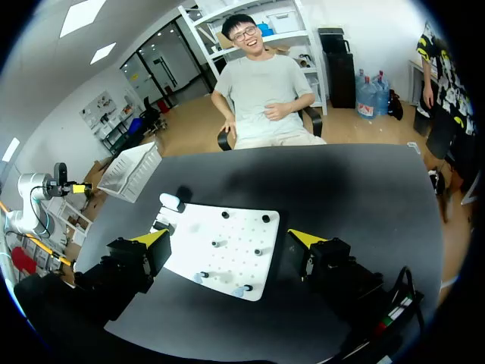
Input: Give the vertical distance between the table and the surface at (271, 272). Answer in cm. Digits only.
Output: 0.0
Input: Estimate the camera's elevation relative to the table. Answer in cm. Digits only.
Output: 26.0
